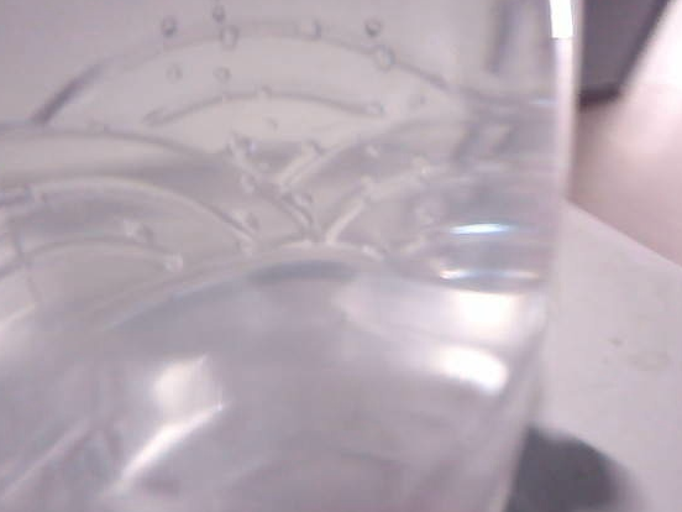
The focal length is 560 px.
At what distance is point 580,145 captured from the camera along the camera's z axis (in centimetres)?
192.8

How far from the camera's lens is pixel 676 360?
273 mm

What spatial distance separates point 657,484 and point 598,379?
4.9 centimetres

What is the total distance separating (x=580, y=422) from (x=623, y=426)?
1.9 cm

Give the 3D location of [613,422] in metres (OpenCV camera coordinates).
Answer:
(0.117, 0.071, 0.245)

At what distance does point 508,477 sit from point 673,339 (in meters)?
0.125

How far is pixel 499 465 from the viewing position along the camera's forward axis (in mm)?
223

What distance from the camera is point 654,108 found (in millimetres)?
2164

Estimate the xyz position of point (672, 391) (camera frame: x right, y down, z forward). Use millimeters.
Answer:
(151, 62, 259)

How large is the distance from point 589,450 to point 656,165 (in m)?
1.932

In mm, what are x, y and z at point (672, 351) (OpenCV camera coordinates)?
(160, 46, 277)

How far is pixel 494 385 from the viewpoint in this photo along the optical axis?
0.246 metres

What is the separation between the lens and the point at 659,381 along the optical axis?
26.3 centimetres

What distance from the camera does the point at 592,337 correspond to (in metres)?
0.279

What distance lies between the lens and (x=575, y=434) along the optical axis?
0.782 feet

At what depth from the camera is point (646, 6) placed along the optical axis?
1.854 m
